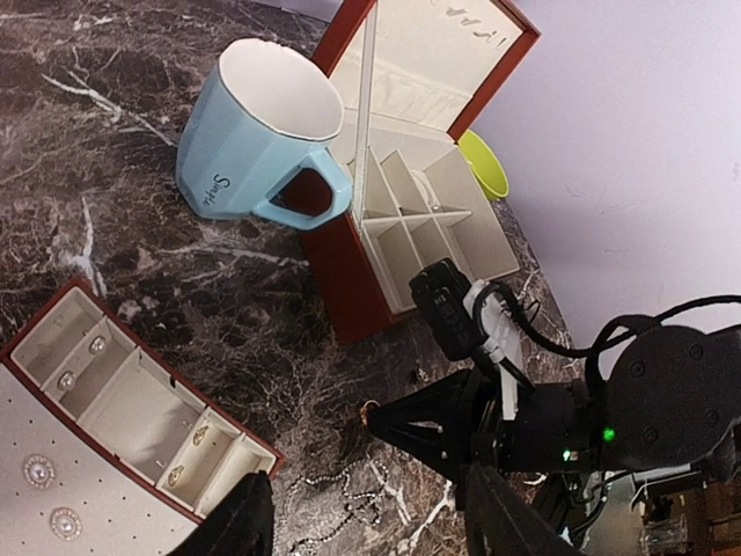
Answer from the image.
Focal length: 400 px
> Say whether the arm needs to shift left or right to align with the blue mug @ (235, 144).
left
> As the gripper's camera sees it, which way, up or down, to aim at the blue mug @ (235, 144)?
up
> how far is the blue mug @ (235, 144) in front of gripper along the direction its pointing
about 0.142 metres
